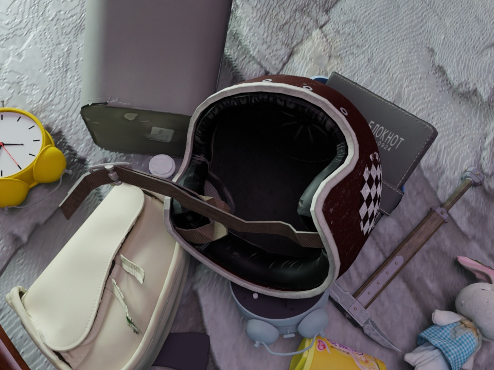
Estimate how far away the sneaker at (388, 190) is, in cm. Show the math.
Edges: (317, 75), (389, 215)
True span parallel to the image plane ≈ 22.7 cm
Span in the image = √((389 − 317)² + (215 − 75)²) = 157 px
Focal length ≈ 470 px
Distance = focal length × true span / span in the image = 470 × 22.7 / 157 = 68.0 cm
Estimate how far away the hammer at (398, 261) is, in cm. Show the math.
Edges: (474, 167), (384, 347)
True span parallel to the image plane ≈ 28.5 cm
Span in the image = √((474 − 384)² + (347 − 167)²) = 201 px
Distance = focal length × true span / span in the image = 470 × 28.5 / 201 = 66.6 cm
